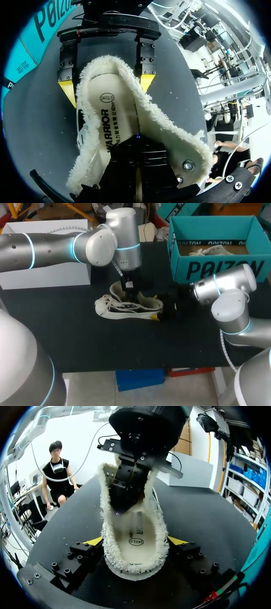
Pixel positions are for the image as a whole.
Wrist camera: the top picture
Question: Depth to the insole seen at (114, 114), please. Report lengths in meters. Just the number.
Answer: 0.106

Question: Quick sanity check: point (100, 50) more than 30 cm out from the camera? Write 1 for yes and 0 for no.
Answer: 0

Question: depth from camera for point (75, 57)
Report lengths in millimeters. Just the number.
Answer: 74

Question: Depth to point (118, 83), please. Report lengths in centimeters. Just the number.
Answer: 11.1

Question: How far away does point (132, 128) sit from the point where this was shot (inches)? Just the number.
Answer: 4.2

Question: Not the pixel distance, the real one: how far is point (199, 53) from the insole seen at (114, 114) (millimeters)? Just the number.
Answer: 3317

